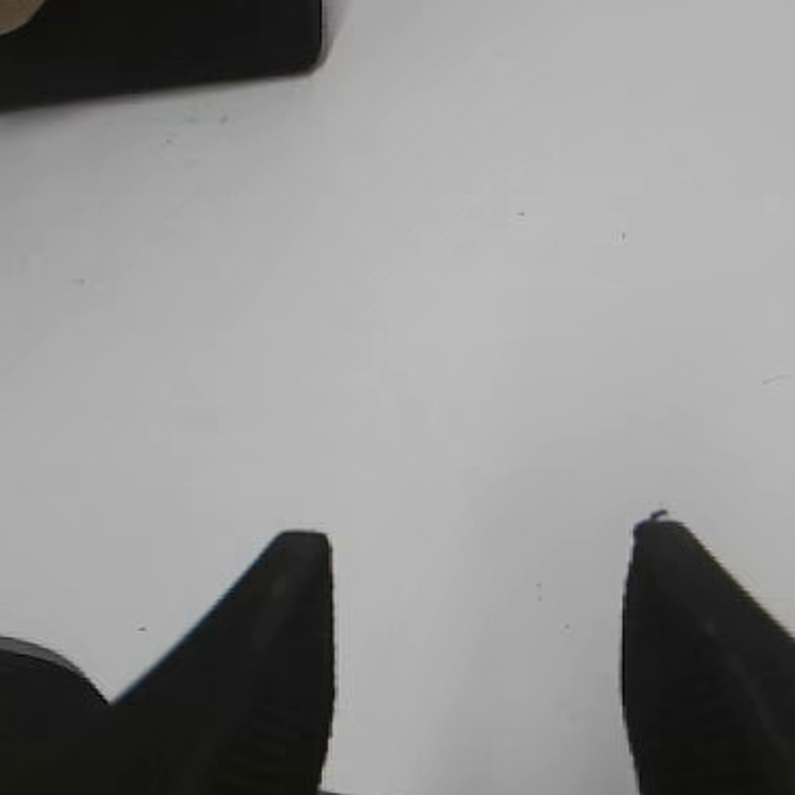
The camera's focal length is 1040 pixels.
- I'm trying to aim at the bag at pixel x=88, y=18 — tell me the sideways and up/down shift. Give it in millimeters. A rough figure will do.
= 156 to the left; 35 up
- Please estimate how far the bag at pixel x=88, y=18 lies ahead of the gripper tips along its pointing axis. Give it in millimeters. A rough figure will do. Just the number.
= 364
